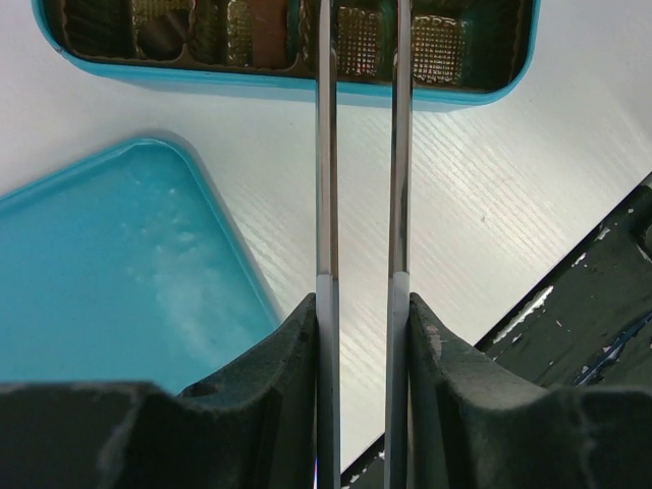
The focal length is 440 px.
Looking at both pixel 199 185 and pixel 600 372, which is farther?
pixel 600 372

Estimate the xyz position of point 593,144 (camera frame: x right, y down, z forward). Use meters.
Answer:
(0.146, -0.055, 0.226)

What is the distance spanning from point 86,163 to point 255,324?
11.8 cm

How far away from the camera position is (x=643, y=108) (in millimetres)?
221

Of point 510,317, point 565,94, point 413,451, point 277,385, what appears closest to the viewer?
point 277,385

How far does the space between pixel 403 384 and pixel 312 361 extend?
0.029m

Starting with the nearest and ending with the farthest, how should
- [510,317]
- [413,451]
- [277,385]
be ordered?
[277,385] < [413,451] < [510,317]

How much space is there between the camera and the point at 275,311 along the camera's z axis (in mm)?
249

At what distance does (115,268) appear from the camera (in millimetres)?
243

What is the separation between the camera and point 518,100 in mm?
222

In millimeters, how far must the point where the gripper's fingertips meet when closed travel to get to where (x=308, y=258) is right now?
97

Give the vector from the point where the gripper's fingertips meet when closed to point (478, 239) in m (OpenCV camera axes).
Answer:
(0.072, -0.022, 0.091)

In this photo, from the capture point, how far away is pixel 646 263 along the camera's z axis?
0.786 ft

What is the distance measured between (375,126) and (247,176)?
71mm

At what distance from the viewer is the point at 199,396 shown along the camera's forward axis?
0.068 metres

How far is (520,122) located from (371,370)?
0.162 metres

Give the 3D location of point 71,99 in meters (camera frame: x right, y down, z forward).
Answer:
(-0.122, -0.070, 0.225)

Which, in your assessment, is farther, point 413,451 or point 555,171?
point 555,171

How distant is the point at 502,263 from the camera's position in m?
0.242

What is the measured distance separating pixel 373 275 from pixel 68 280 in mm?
161

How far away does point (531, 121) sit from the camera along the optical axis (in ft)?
0.735

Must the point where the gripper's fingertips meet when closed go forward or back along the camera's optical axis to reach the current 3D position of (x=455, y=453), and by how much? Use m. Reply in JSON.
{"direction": "back", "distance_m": 0.096}

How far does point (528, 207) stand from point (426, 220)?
0.058m

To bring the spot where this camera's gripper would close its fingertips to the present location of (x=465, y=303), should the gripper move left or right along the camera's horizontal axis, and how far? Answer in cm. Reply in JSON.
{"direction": "right", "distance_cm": 6.7}

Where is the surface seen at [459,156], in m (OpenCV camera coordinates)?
(0.072, -0.047, 0.229)

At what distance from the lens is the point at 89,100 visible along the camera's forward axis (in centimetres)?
22.5

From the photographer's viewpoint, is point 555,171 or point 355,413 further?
point 355,413
